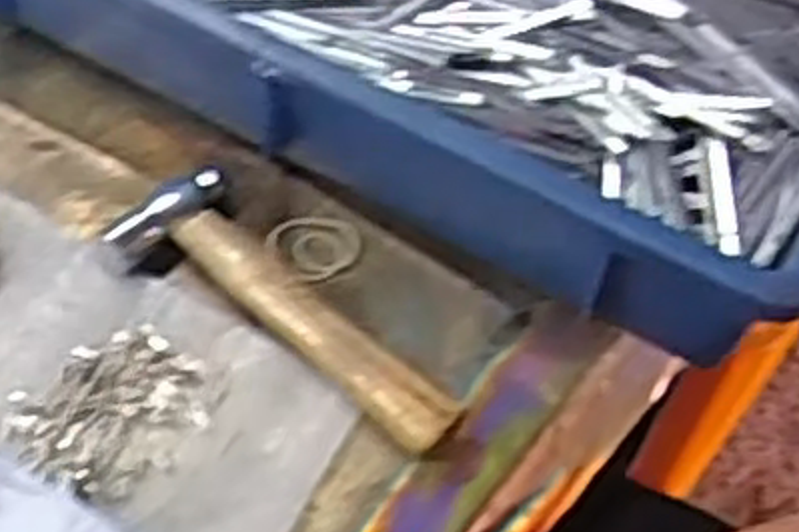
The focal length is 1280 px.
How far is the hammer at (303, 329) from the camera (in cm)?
50.5
